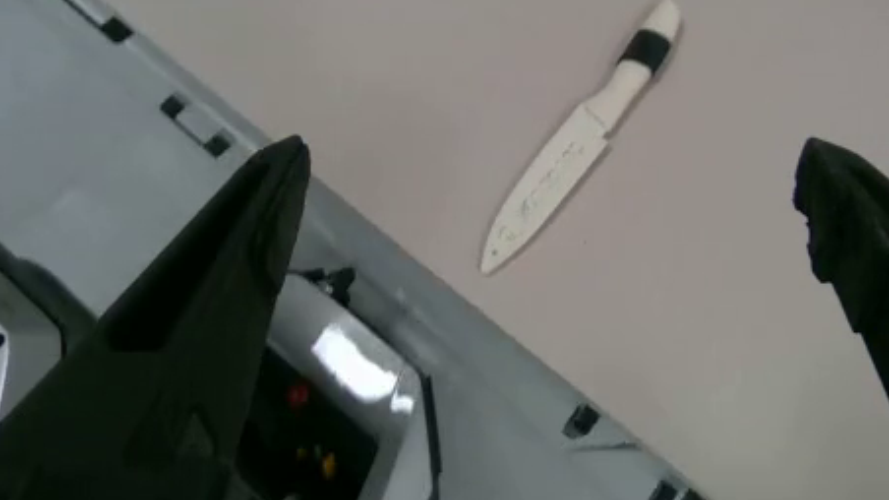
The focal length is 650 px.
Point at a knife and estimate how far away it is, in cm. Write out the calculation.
Pixel: (581, 154)
Edges: (481, 266), (680, 14)
Apparent size = √((680 − 481)² + (266 − 14)²) = 321 px
True size ≈ 17.7 cm
Depth = focal length × true size / apparent size = 650 × 17.7 / 321 = 35.8 cm
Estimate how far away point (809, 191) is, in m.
0.117
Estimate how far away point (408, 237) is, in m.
0.327
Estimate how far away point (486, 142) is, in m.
0.338
